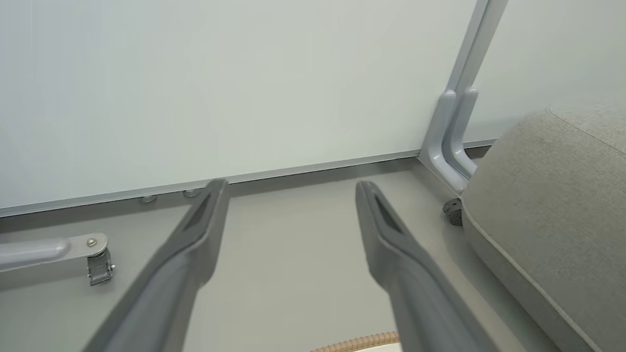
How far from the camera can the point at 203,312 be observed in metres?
0.506

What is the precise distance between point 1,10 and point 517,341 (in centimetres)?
90.0

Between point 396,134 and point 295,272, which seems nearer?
point 295,272

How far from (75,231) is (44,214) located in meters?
0.093

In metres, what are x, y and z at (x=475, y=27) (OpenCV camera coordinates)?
(0.327, -0.302, 0.661)

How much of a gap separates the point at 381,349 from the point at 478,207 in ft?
1.059

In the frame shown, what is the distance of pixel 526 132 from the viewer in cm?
50.1

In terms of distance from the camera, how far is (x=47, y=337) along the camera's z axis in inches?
17.25

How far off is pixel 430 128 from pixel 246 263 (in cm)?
52.4

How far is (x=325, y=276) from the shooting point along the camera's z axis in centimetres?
59.4

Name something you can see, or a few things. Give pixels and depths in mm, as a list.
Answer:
- pale wall panel (192,66): 490 mm

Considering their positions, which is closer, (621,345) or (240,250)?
(621,345)

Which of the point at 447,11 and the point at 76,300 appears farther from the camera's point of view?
the point at 447,11

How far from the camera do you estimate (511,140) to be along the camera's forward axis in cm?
52.2

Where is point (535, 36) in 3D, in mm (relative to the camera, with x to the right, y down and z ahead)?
(498, -313, 737)

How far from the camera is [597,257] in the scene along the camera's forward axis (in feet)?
1.343

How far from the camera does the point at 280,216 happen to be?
27.47 inches

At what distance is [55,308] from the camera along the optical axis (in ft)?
1.549
